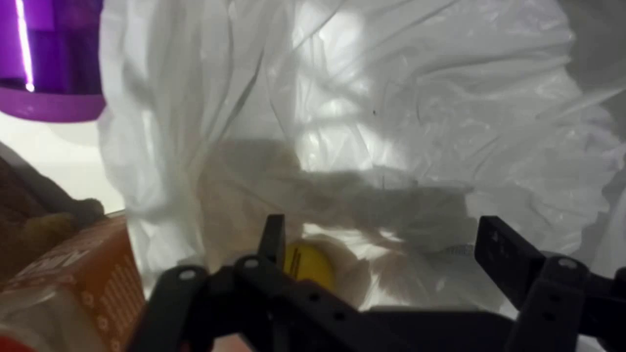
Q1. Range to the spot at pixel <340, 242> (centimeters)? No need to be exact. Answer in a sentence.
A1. It's about 20 centimeters away.

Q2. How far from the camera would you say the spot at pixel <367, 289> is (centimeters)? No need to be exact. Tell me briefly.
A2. Looks like 20 centimeters.

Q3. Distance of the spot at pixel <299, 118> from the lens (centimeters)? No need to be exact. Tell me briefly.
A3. Close to 18 centimeters.

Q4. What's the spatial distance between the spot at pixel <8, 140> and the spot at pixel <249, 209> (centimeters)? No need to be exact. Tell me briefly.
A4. Roughly 13 centimeters in a straight line.

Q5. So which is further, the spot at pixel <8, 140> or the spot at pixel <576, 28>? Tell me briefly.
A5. Farther: the spot at pixel <8, 140>

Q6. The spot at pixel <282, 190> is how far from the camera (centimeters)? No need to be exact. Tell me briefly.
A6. About 19 centimeters.

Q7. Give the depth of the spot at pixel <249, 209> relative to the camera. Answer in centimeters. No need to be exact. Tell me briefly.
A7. About 19 centimeters.

